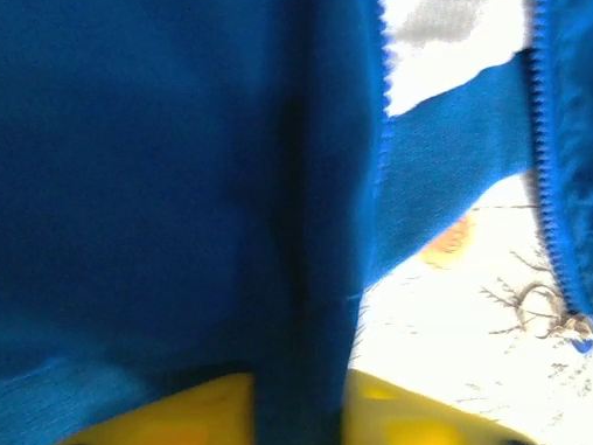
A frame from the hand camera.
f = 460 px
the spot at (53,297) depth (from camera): 9.2 centimetres
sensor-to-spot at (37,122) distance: 9.1 centimetres
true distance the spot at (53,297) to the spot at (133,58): 5.3 centimetres
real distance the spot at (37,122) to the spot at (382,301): 10.4 centimetres
